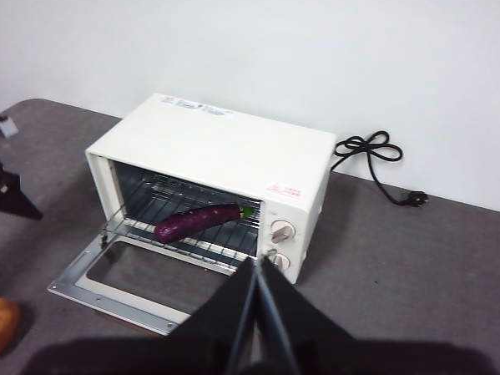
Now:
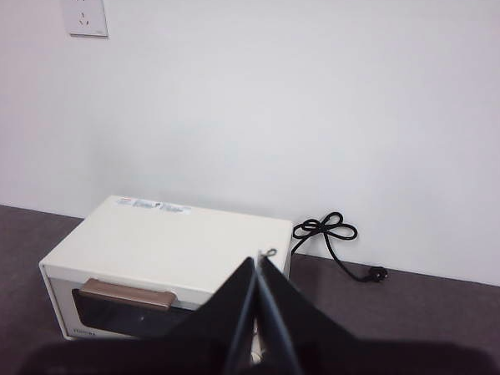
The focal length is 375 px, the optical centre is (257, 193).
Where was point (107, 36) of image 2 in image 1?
out of view
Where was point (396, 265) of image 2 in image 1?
[438, 192]
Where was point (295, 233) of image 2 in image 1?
[336, 150]
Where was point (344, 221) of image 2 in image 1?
[390, 141]
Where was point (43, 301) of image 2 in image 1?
[90, 191]
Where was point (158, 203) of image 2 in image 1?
[200, 105]
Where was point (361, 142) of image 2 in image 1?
[423, 53]
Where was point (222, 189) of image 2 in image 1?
[265, 98]
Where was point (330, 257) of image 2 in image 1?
[371, 178]
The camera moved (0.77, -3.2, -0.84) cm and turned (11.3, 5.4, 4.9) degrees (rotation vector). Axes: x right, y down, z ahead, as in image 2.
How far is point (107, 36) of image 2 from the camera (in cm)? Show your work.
Match in image 1: out of view, so can't triangulate
Estimated depth ≈ 77.2 cm
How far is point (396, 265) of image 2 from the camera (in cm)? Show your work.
Match in image 1: (438, 192)
Lens distortion: small
With the camera's turn undone = (438, 192) rotated by (-11.3, -5.4, -4.9) degrees = (401, 252)
Parallax in y = 252 − 265 = -13 px
Pixels from centre = 252 − 193 = 59 px
Depth = (focal length × move down − pixels from centre × move ahead) / parallax = (375 × (-3.2) − 59 × (-0.84)) / (-13) = (-1200 − (-49.56)) / (-13) = -1150.44 / (-13) = 88.5 cm
